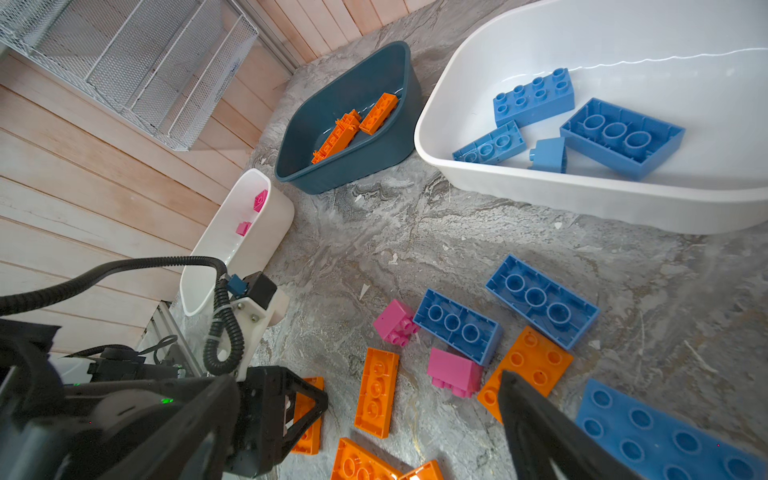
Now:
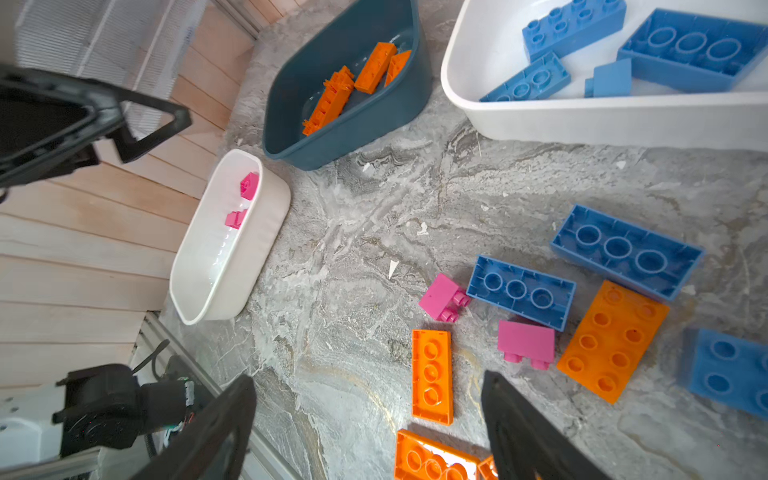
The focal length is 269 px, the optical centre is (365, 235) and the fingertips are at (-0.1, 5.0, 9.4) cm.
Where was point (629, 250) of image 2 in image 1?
[544, 300]
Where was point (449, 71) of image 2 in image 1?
[421, 129]
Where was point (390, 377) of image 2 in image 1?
[345, 389]
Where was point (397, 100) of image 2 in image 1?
[388, 144]
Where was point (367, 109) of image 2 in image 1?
[361, 149]
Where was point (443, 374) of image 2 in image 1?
[385, 391]
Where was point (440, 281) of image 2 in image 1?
[393, 306]
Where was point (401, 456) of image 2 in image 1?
[339, 462]
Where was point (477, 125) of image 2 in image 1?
[445, 176]
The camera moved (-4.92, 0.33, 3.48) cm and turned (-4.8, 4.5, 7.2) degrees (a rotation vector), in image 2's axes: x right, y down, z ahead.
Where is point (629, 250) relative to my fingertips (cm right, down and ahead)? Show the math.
Same point in image 1: (544, 300)
Lens distortion: small
With the camera's turn undone = (544, 300) rotated by (4.8, -4.5, -7.2) degrees = (518, 254)
Parallax in x = 518 − 629 = -111 px
Pixels from centre = 518 − 365 = 153 px
Depth = (focal length × move right − pixels from centre × move ahead) ÷ parallax = (269 × (-4.92) − 153 × 3.48) ÷ (-111) = (-1323.48 − 532.44) ÷ (-111) = -1855.92 ÷ (-111) = 16.7 cm
Right of the camera = (x − centre x) × depth ÷ focal length = (629 − 365) × 16.7 ÷ 269 = 16.4 cm
Down from the camera = (y − centre y) × depth ÷ focal length = (250 − 235) × 16.7 ÷ 269 = 0.9 cm
Offset = (right, down, depth) − fingertips = (16.4, 0.9, 16.7) − (-0.1, 5.0, 9.4) = (16.5, -4.1, 7.3) cm
Would closing now pinch that exact spot? no
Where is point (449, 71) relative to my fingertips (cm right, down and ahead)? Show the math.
Same point in image 1: (421, 129)
Lens distortion: small
With the camera's turn undone = (421, 129) rotated by (4.8, -4.5, -7.2) degrees = (386, 98)
Parallax in x = 386 − 449 = -63 px
Pixels from centre = 386 − 365 = 21 px
Depth = (focal length × move right − pixels from centre × move ahead) ÷ parallax = (269 × (-4.92) − 21 × 3.48) ÷ (-63) = (-1323.48 − 73.08) ÷ (-63) = -1396.56 ÷ (-63) = 22.2 cm
Right of the camera ≈ 6.9 cm
Down from the camera ≈ -12.8 cm
Offset = (right, down, depth) − fingertips = (6.9, -12.8, 22.2) − (-0.1, 5.0, 9.4) = (7.0, -17.8, 12.8) cm
Would closing now pinch that exact spot? no
